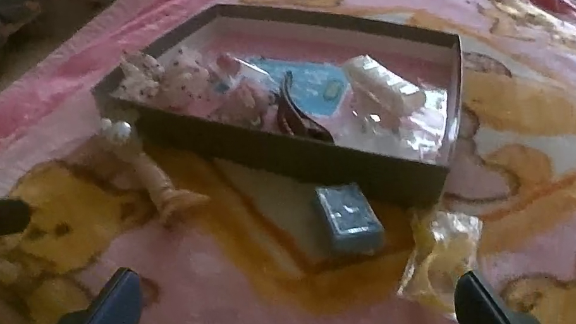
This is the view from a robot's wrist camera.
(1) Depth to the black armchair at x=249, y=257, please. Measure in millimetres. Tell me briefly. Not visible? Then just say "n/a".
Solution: n/a
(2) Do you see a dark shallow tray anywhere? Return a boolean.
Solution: True
